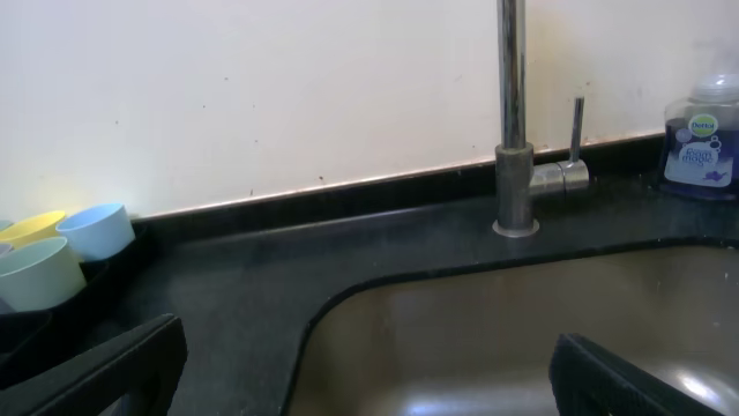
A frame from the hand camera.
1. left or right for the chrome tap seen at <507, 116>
It's right for the chrome tap seen at <507, 116>.
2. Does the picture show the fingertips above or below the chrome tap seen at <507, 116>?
The fingertips appear below the chrome tap seen at <507, 116> in the picture.
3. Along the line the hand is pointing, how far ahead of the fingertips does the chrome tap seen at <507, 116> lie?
About 30.9cm.
